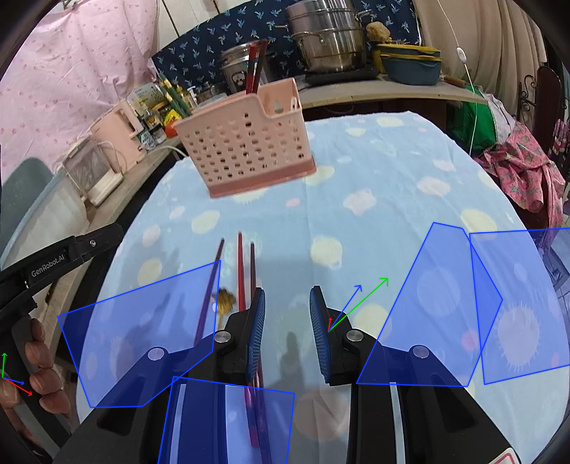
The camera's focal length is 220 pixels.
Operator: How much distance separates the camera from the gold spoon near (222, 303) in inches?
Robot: Its depth is about 8.4in.
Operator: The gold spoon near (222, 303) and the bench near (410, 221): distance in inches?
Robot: 8.7in or so.
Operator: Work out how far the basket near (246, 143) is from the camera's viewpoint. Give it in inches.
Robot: It's 11.4in away.
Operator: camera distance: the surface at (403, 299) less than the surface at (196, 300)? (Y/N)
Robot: Y
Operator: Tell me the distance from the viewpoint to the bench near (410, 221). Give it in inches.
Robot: About 8.6in.
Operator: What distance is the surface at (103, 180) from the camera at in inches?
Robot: 20.4in, roughly.
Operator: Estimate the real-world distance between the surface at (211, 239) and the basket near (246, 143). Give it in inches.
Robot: They're about 5.6in apart.
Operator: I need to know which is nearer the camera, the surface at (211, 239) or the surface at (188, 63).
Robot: the surface at (211, 239)
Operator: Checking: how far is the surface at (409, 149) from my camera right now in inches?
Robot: The camera is 12.3in from the surface at (409, 149).
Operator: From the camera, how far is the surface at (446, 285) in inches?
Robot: Somewhere near 6.5in.
